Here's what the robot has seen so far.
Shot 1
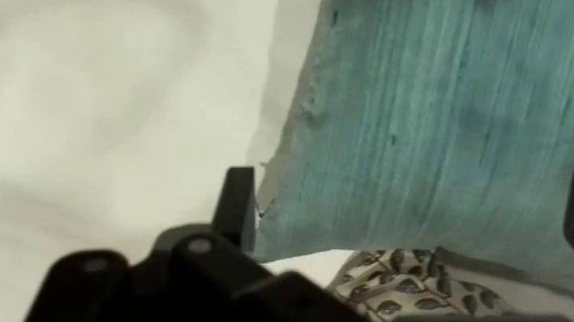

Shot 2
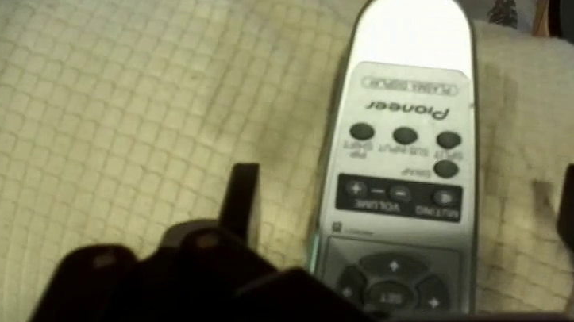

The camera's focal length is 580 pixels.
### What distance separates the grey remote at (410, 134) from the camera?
16.9cm

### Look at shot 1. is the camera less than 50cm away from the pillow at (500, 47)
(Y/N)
Y

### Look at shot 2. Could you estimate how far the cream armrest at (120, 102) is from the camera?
20.5cm

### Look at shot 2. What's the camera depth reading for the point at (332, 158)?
17.3cm

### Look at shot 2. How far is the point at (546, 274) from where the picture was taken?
18.8cm

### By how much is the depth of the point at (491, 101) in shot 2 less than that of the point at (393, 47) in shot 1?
9.2cm

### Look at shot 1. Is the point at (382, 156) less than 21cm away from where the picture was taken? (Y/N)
N

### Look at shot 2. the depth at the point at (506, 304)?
18.8cm

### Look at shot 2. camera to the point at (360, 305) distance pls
16.8cm

